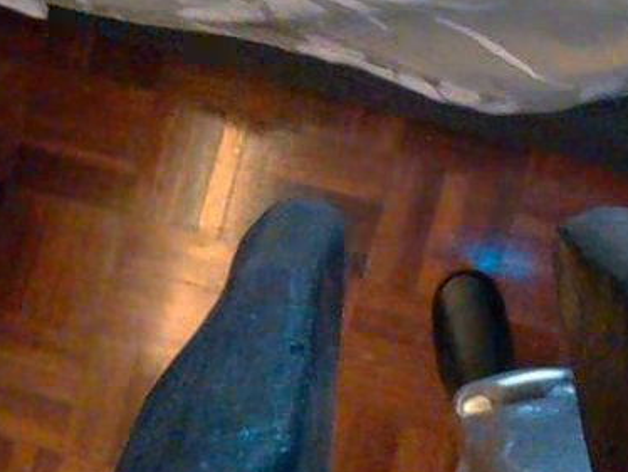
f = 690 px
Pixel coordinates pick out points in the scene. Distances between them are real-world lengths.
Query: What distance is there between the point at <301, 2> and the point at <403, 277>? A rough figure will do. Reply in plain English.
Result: roughly 40 cm
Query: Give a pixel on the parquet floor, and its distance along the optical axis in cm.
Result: <64, 232>, 74 cm
